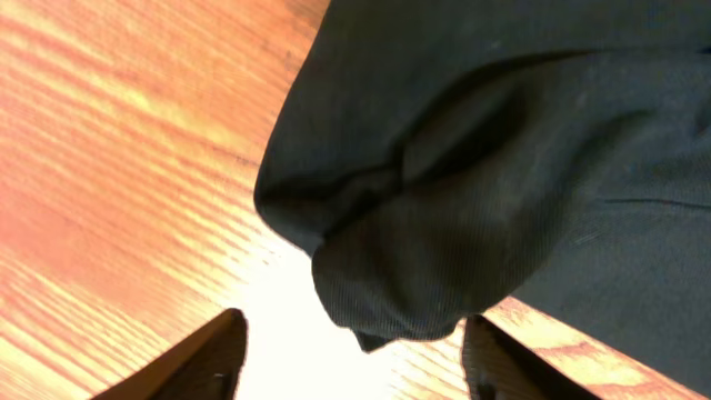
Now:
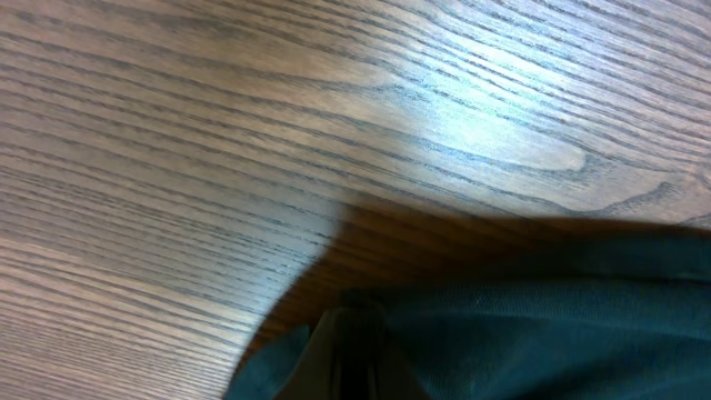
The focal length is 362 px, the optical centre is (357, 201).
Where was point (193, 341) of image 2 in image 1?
out of view
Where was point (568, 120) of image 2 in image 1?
out of view
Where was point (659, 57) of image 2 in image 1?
out of view
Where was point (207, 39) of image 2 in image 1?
out of view
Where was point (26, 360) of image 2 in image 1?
out of view
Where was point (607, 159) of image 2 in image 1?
out of view
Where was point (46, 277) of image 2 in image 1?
out of view
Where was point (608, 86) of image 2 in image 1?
out of view
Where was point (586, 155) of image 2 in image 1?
out of view
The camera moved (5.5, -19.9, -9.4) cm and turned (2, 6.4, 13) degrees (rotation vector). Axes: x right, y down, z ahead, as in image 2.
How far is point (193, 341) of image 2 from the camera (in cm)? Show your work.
Match in image 1: out of view, so can't triangulate
Depth ≈ 18.2 cm
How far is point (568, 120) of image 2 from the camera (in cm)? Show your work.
Match in image 1: out of view, so can't triangulate
Depth ≈ 14.2 cm
